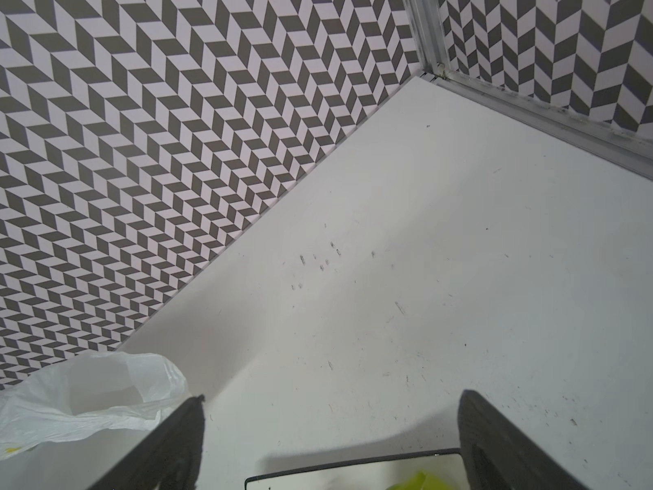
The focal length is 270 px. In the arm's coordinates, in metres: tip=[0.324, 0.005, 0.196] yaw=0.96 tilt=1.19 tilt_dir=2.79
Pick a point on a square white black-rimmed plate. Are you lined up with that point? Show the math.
Square white black-rimmed plate: at (351, 467)
Where the gripper would land if it went straight down: (422, 435)
Error right in the image ≈ -0.062 m
Error up in the image ≈ -0.018 m
Image right, in the arm's axes = (cos(yaw), sin(yaw)) = (cos(0.96), sin(0.96)) = (0.574, 0.819)
Image up, in the arm's axes = (-sin(yaw), cos(yaw)) = (-0.819, 0.574)
Move = error right × image right + error up × image up = -0.062 × (0.574, 0.819) + (-0.018) × (-0.819, 0.574) = (-0.021, -0.061) m
Goal = tip + move = (0.324, 0.005) + (-0.021, -0.061) = (0.303, -0.056) m
Length of the move = √((-0.021)² + (-0.061)²) = 0.065 m
Lined up (within 0.02 m)? 0.065 ≥ 0.02, so no
